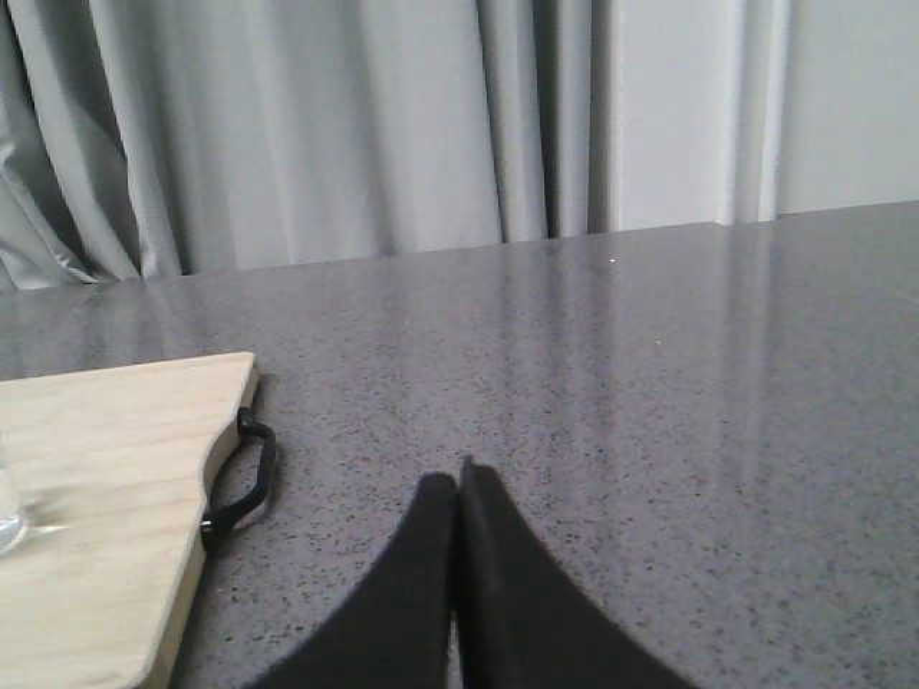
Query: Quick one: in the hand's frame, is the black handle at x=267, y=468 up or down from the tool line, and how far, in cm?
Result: down 10.7cm
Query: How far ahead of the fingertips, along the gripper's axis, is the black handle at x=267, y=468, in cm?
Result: 19.0cm
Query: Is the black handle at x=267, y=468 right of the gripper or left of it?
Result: left
